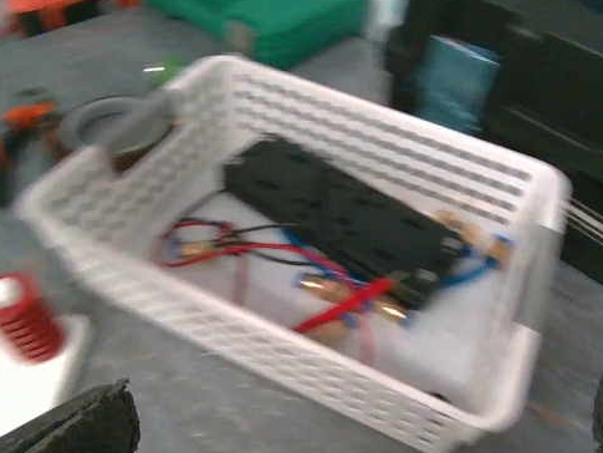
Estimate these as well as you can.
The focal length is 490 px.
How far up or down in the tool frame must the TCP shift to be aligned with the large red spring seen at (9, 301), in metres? 0.073 m down
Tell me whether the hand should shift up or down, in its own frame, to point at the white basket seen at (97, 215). down
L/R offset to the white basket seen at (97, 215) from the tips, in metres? 0.172 m left
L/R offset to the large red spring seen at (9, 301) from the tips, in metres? 0.180 m left
